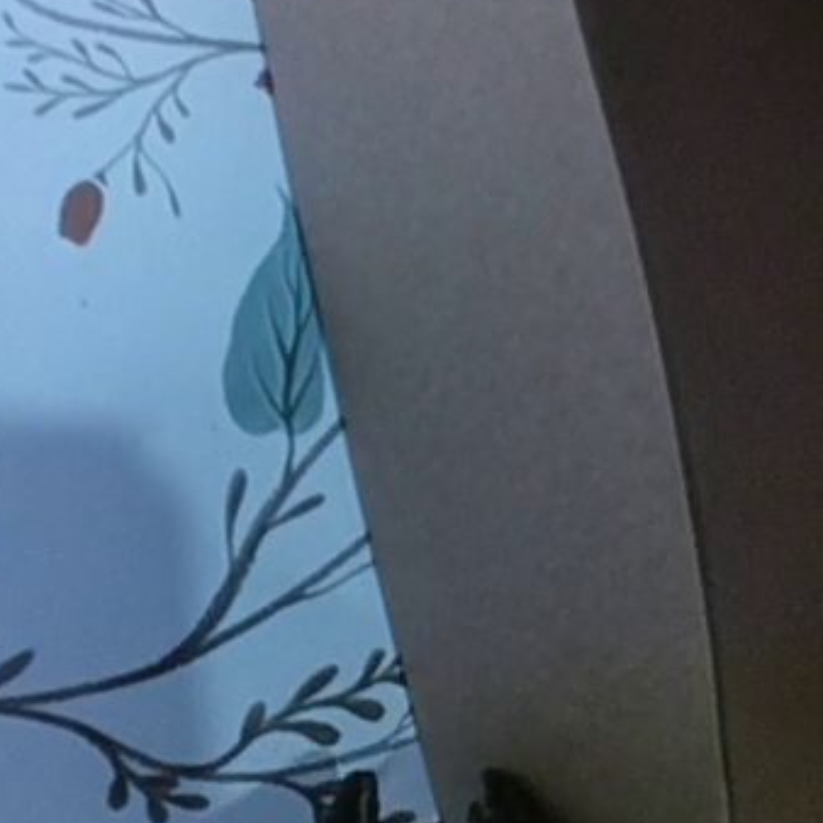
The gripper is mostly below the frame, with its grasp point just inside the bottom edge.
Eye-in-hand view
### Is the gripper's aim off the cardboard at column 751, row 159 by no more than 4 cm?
no

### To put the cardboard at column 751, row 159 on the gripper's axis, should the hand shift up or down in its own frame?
Shift up.

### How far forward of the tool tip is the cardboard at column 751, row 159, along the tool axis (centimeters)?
Around 8.2 cm forward.

